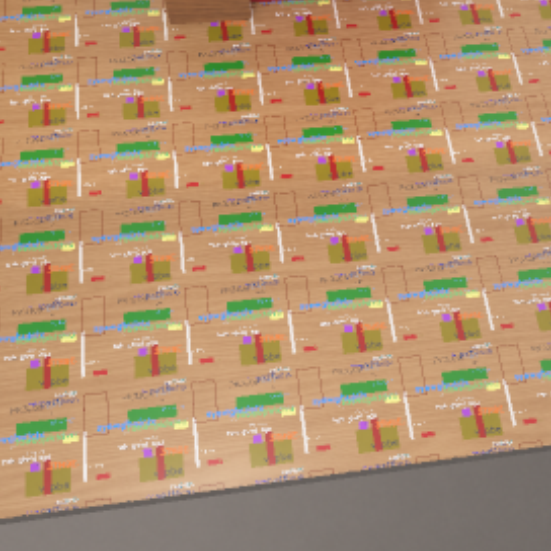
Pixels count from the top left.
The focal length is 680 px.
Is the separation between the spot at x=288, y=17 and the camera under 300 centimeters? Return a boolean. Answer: true
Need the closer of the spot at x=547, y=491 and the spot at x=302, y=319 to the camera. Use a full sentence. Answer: Of the spot at x=547, y=491 and the spot at x=302, y=319, nearest the camera position is the spot at x=547, y=491.
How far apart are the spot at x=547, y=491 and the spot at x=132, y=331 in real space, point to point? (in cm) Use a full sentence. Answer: The vector from the spot at x=547, y=491 to the spot at x=132, y=331 has a length of 95.6 centimeters.
